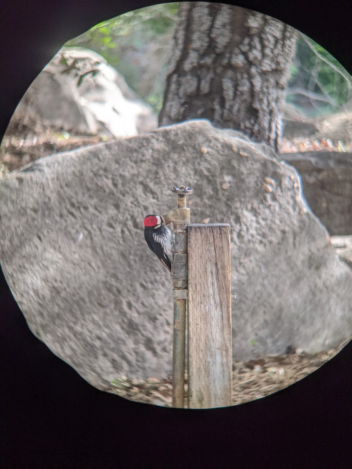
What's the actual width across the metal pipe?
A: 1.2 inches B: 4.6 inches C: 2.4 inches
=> A: 1.2 inches
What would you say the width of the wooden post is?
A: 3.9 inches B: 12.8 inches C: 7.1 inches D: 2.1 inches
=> A: 3.9 inches
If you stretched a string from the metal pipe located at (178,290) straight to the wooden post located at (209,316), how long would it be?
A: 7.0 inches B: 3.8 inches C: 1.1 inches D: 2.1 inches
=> B: 3.8 inches
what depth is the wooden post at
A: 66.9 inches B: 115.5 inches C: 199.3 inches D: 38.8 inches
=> D: 38.8 inches
